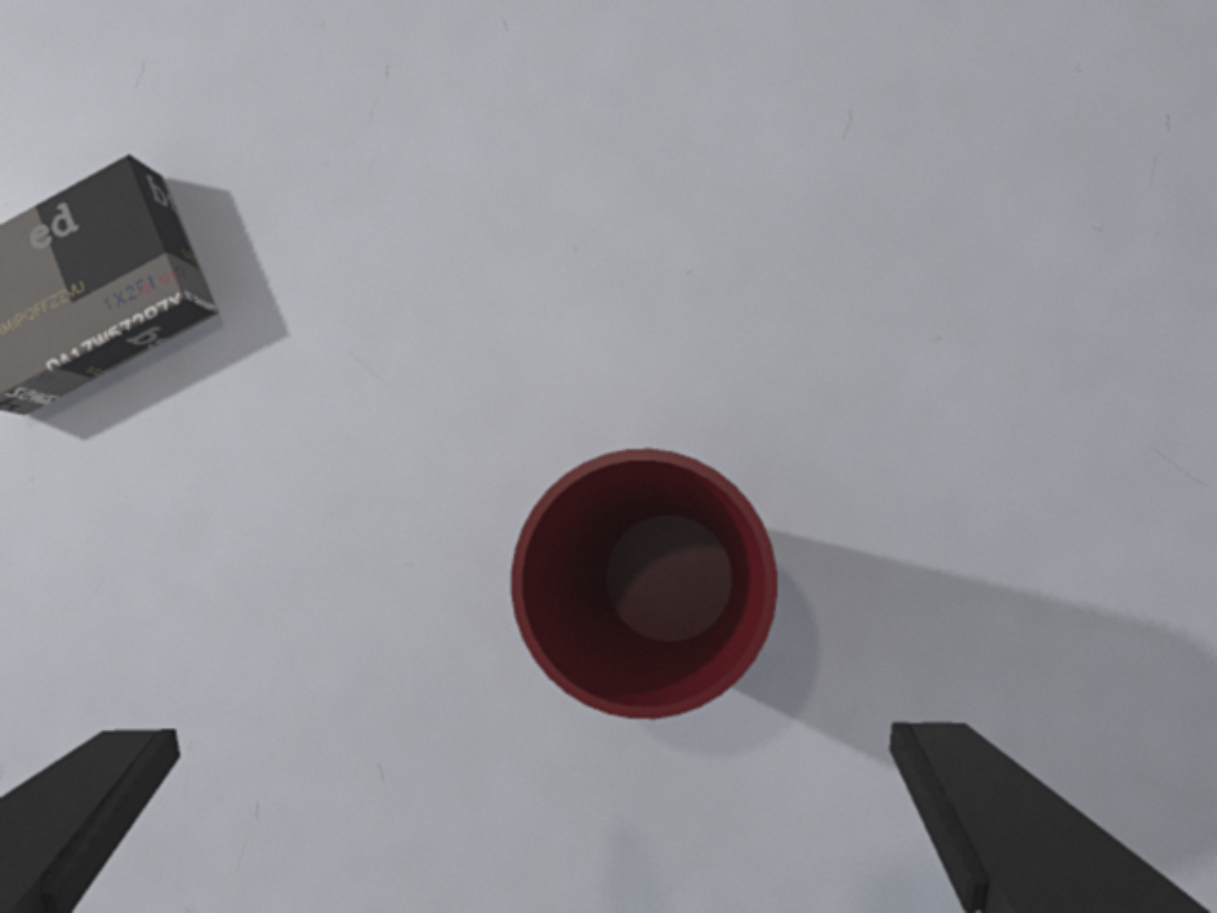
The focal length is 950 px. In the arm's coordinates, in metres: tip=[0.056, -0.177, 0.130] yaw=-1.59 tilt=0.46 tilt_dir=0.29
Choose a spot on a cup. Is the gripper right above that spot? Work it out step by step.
Cup: pixel (643, 582)
Where the gripper would land: (670, 631)
Offset right in the picture ≈ -0.008 m
Offset up in the picture ≈ 0.016 m
Picture right, in the arm's axes = (cos(yaw), sin(yaw)) = (cos(-1.59), sin(-1.59)) = (-0.019, -1.000)
Picture up, in the arm's axes = (-sin(yaw), cos(yaw)) = (1.000, -0.019)
Move = offset right * picture right + offset up * picture up = -0.008 * (-0.019, -1.000) + 0.016 * (1.000, -0.019) = (0.016, 0.008) m
Goal = tip + move = (0.056, -0.177) + (0.016, 0.008) = (0.072, -0.169) m
Length of the move = sqrt(0.016^2 + 0.008^2) = 0.018 m
Lined up (within 0.02 m)? 0.018 < 0.02, so yes
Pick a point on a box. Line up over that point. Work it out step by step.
Box: pixel (94, 284)
Where the gripper would land: (670, 631)
Offset right in the picture ≈ -0.202 m
Offset up in the picture ≈ 0.123 m
Picture right, in the arm's axes = (cos(yaw), sin(yaw)) = (cos(-1.59), sin(-1.59)) = (-0.019, -1.000)
Picture up, in the arm's axes = (-sin(yaw), cos(yaw)) = (1.000, -0.019)
Move = offset right * picture right + offset up * picture up = -0.202 * (-0.019, -1.000) + 0.123 * (1.000, -0.019) = (0.127, 0.200) m
Goal = tip + move = (0.056, -0.177) + (0.127, 0.200) = (0.183, 0.023) m
Length of the move = sqrt(0.127^2 + 0.200^2) = 0.237 m
Already lined up (within 0.02 m)? 0.237 >= 0.02, so no
